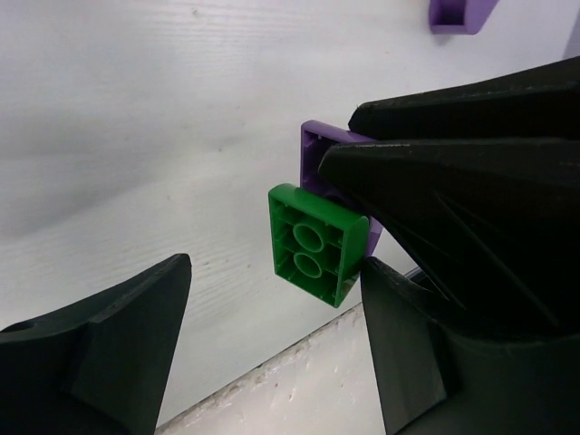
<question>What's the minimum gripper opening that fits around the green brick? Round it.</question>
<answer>About 4 centimetres.</answer>
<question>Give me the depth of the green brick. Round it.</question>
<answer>About 13 centimetres.</answer>
